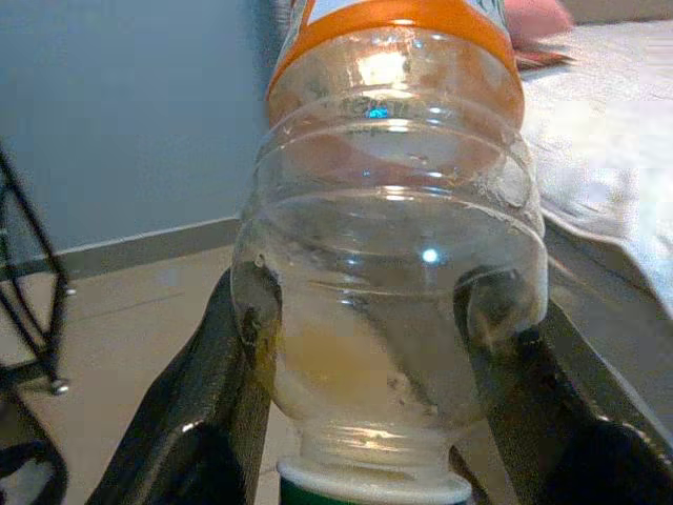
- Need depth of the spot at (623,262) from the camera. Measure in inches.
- It's roughly 14.8 inches from the lens.
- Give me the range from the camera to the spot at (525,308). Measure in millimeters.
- The depth is 71 millimeters.
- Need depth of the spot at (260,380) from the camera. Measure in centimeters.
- Looks like 7.5 centimeters.
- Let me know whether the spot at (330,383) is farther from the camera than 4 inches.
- no
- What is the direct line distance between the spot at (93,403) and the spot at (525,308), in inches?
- Just about 38.8 inches.
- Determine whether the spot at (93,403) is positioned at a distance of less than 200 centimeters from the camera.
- yes
